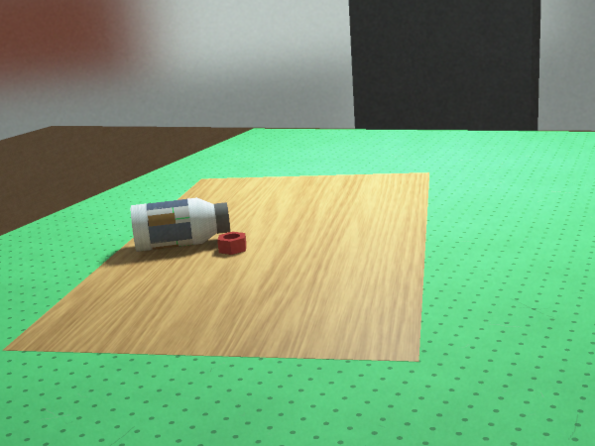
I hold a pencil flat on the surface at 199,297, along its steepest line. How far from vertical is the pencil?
90°
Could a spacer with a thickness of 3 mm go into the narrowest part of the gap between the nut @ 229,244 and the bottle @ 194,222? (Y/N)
Y
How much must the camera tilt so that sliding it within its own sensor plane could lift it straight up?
18°
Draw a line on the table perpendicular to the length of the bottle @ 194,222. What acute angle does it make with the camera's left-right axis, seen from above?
81°
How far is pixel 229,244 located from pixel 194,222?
43 mm
